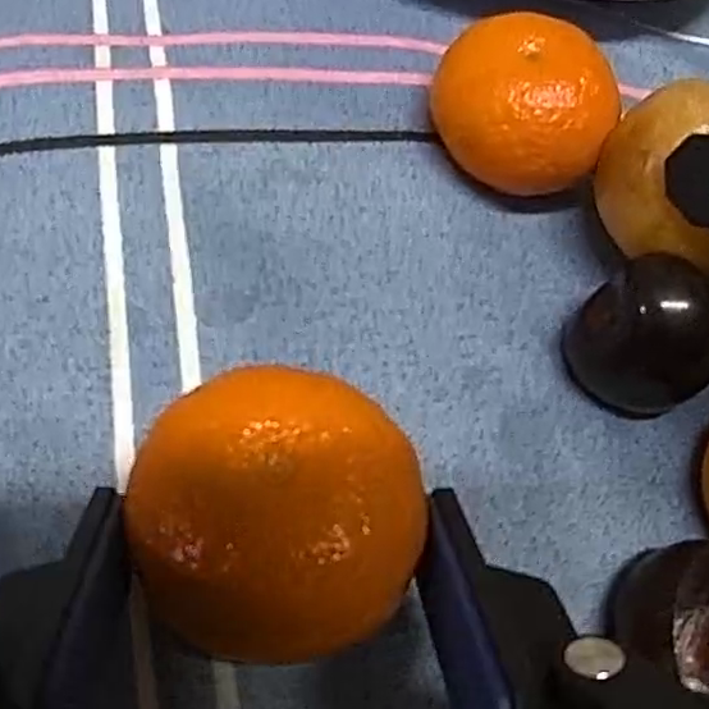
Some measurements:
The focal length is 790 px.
For the dark brown fruit at (x=693, y=605) to come late in a sideways sweep across the picture, which side should the sweep start on, right or left?
1: right
2: left
2: left
If this photo were flipped horizontally, left to right, would the orange fruit at (x=273, y=508) be on the right or left side of the dark brown fruit at (x=693, y=605)?
1: right
2: left
1: right
